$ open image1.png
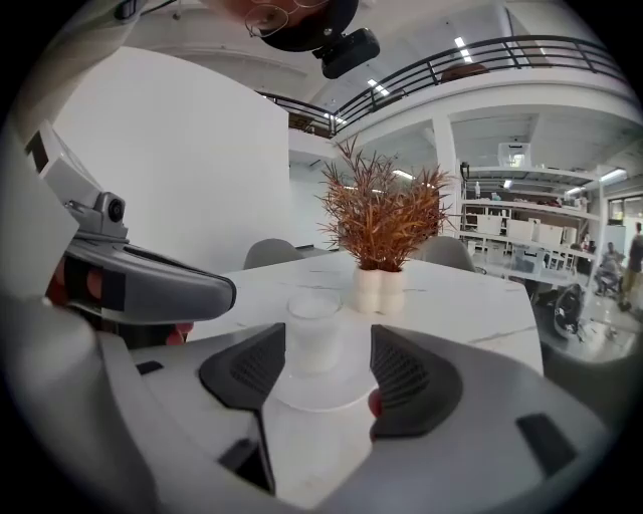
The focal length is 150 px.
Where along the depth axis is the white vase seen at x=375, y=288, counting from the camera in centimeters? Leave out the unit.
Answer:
23
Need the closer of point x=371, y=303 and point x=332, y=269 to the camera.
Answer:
point x=371, y=303
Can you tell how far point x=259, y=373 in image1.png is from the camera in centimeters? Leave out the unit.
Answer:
7
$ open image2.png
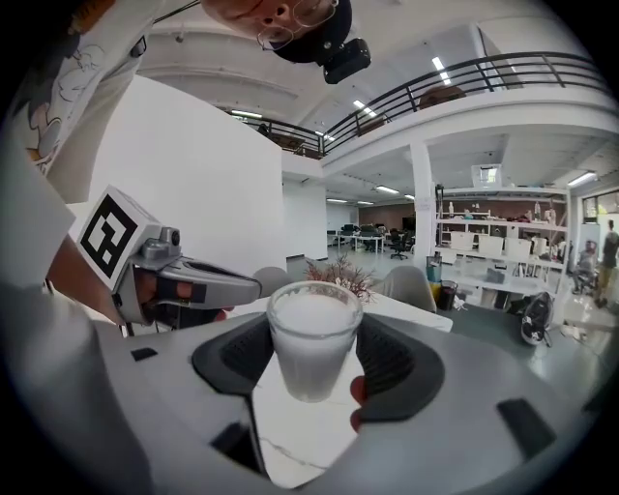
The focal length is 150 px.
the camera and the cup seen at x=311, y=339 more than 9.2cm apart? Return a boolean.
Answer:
False
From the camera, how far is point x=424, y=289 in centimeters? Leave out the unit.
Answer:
73
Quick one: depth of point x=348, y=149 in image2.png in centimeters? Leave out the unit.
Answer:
270
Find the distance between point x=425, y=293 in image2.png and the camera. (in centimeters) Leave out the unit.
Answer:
71
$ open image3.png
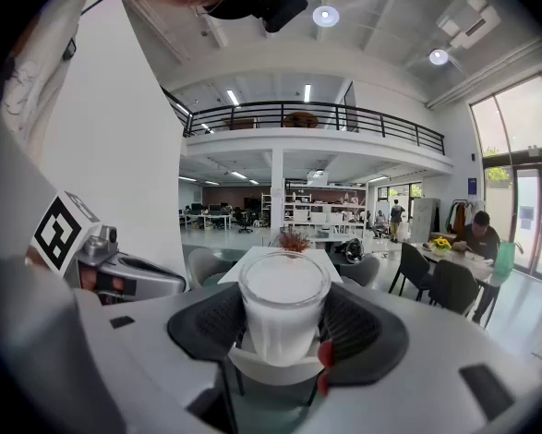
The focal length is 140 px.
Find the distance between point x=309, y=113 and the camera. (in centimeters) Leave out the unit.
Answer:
295
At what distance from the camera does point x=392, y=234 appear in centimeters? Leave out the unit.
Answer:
448
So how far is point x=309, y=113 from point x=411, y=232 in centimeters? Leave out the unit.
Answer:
533
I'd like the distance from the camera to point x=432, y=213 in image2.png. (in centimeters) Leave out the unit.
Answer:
177
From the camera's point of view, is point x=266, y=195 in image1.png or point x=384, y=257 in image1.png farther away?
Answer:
point x=266, y=195 in image1.png
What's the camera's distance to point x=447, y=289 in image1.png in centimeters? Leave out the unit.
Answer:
30
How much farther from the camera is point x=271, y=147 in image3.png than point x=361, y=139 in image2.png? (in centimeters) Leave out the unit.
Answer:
54
